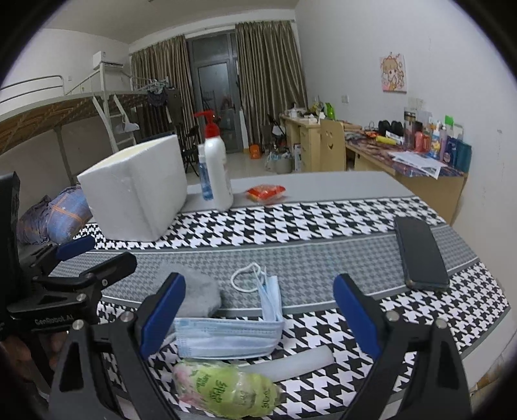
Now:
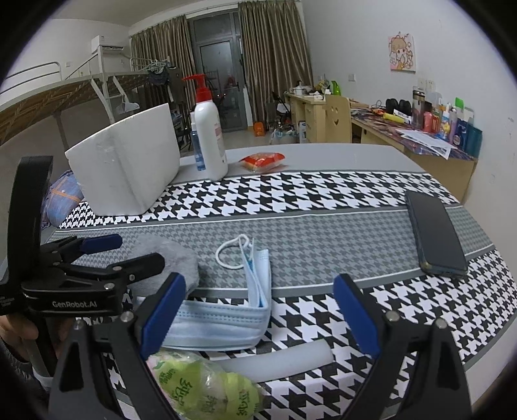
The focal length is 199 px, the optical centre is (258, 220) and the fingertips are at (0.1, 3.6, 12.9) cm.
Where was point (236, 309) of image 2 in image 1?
[254, 323]
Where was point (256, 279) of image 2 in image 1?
[270, 299]
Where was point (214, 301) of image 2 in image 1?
[233, 318]
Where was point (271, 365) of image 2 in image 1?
[284, 368]
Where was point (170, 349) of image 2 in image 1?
[199, 359]
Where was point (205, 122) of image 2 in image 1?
[215, 157]
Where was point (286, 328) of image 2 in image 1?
[294, 338]
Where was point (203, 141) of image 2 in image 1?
[211, 175]
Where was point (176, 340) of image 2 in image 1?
[204, 352]
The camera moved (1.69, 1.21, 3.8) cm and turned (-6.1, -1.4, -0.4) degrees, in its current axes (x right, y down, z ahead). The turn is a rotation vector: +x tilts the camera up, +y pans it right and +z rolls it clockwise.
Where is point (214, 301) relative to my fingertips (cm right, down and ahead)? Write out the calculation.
Same point in image 1: (233, 318)
Lens distortion: small
With the camera's turn undone = (233, 318) rotated by (6.1, 1.4, 0.4) degrees = (238, 293)
Shift in x = 238 - 214 = 24 px
Pixels from centre = 238 - 258 = -20 px
Depth = (focal length * move right - pixels from centre * move ahead) / shift = (199 * 1.69 - (-20) * 3.8) / 24 = (336.31 - (-76)) / 24 = 412.31 / 24 = 17.2 cm
Right of the camera: about -4.2 cm
Down from the camera: about 7.6 cm
Offset = (right, down, depth) - fingertips = (-4.2, 7.6, 17.2) - (0.1, 3.6, 12.9) = (-4.3, 4.0, 4.3) cm
Between the fingers? no
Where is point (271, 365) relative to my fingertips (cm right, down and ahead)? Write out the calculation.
Same point in image 1: (284, 368)
Lens distortion: too large to triangulate
Depth: about 11.1 cm
Right of the camera: about 0.9 cm
Down from the camera: about 10.2 cm
Offset = (right, down, depth) - fingertips = (0.9, 10.2, 11.1) - (0.1, 3.6, 12.9) = (0.8, 6.6, -1.8) cm
Between the fingers? no
